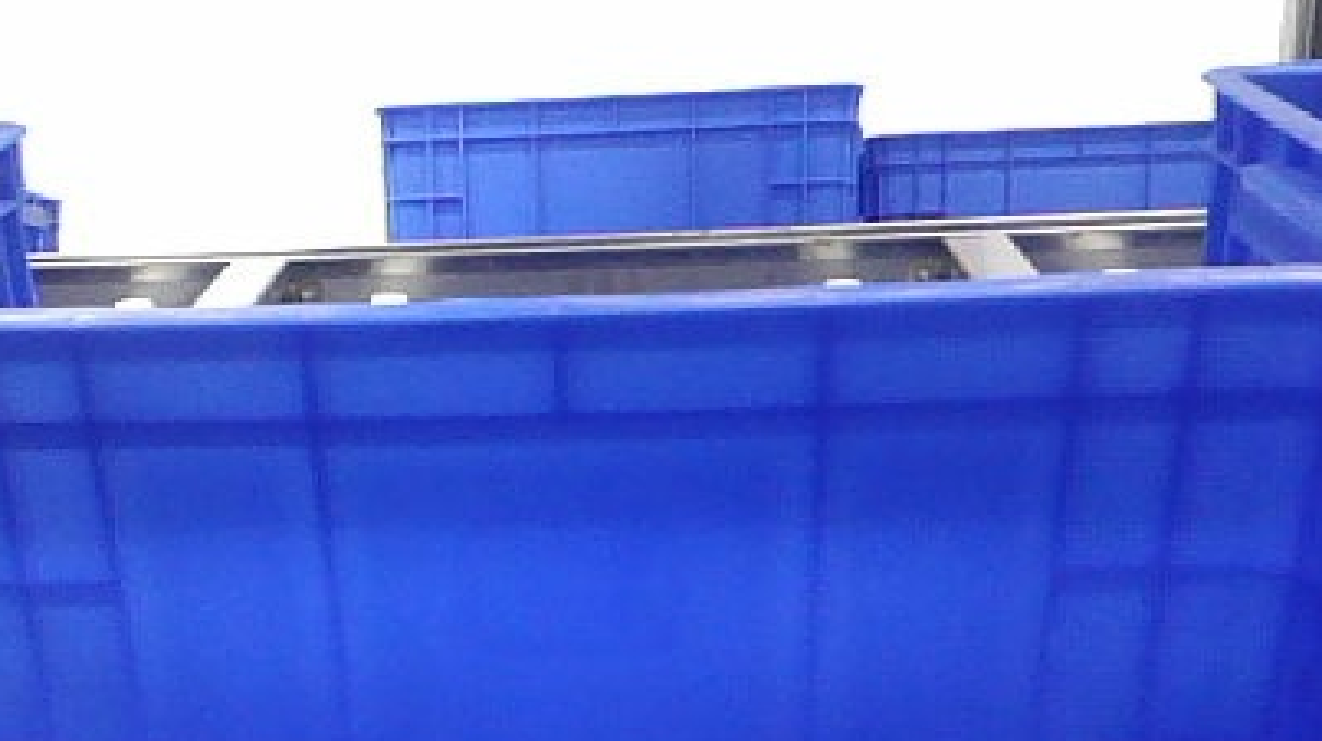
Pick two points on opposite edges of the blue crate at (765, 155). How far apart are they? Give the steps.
Real size ≈ 42.4 cm
Edge pixels: (384, 174), (859, 153)
Size in pixels = √((859 − 384)² + (174 − 153)²) = 475 px
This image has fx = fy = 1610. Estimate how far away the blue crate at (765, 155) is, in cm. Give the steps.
Depth = focal length × real size / size in pixels = 1610 × 42.4 / 475 = 143.7 cm
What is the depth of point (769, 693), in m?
0.475
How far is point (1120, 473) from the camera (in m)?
0.436
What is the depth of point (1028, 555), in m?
0.449
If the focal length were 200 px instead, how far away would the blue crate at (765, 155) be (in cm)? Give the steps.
Depth = focal length × real size / size in pixels = 200 × 42.4 / 475 = 17.9 cm
